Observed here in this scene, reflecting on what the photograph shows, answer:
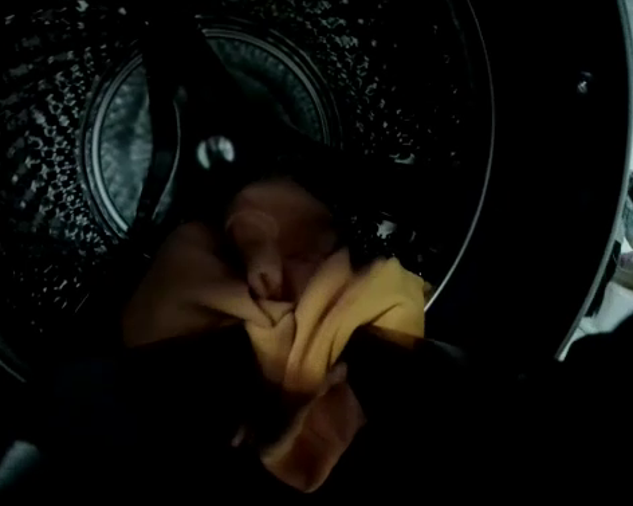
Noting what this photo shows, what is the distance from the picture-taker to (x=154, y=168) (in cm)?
28.2

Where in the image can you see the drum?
(38, 117)

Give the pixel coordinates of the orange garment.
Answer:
(376, 298)

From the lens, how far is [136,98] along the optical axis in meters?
0.208

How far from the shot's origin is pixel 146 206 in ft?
0.997

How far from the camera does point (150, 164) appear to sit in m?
0.276

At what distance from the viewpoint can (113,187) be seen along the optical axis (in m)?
0.256

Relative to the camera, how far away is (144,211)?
30.6cm
